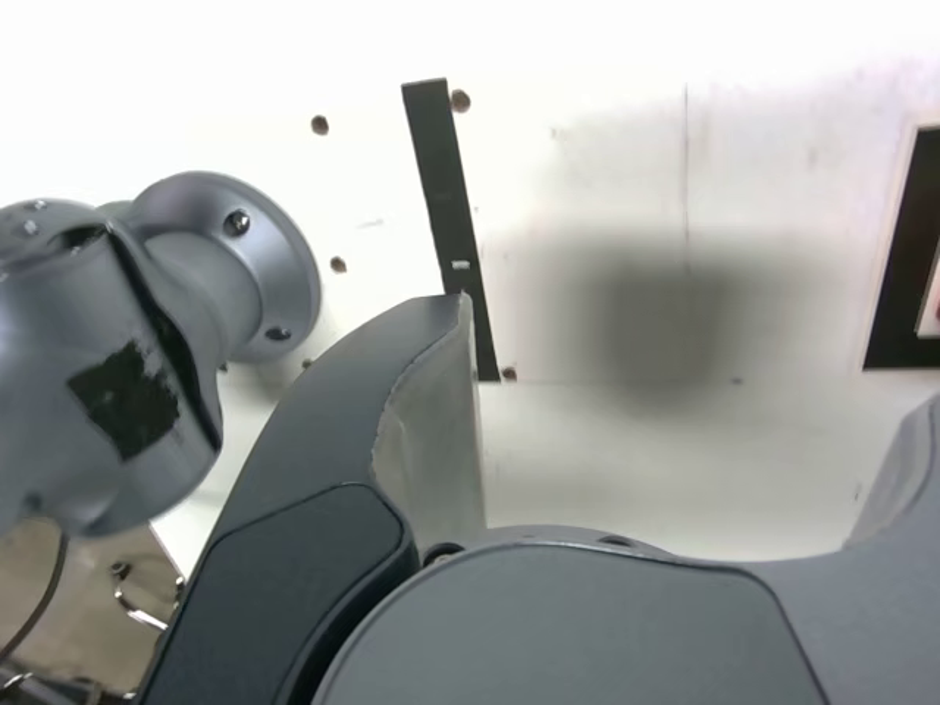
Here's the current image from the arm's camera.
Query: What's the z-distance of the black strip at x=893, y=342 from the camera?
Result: 0.250 meters.
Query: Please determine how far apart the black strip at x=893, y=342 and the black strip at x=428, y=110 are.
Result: 0.226 meters.
